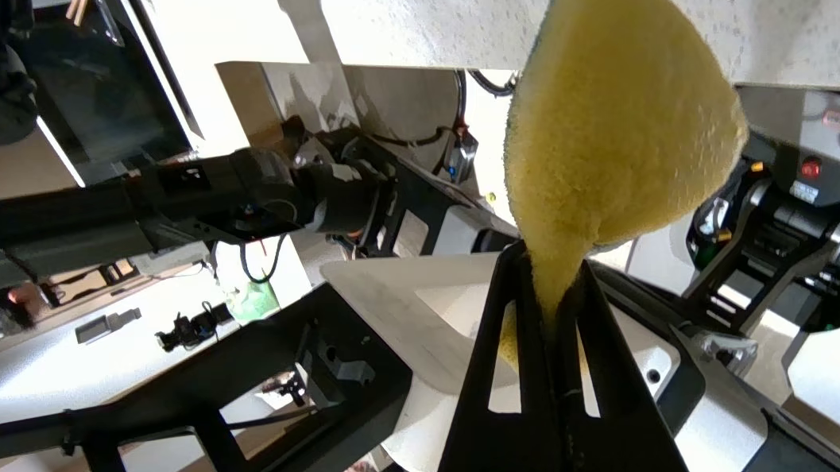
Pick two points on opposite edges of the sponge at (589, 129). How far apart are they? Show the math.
Real span ≈ 5.3 cm
Opposite edges: (507, 195), (703, 39)
Apparent span = √((703 - 507)² + (195 - 39)²) = 251 px
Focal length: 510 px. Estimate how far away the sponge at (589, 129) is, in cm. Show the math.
Depth = focal length × real span / apparent span = 510 × 5.3 / 251 = 10.8 cm
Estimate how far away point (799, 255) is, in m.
0.875
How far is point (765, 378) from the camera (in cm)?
106.1
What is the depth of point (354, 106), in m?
2.376
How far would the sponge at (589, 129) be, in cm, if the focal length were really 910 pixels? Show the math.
Depth = focal length × real span / apparent span = 910 × 5.3 / 251 = 19.2 cm
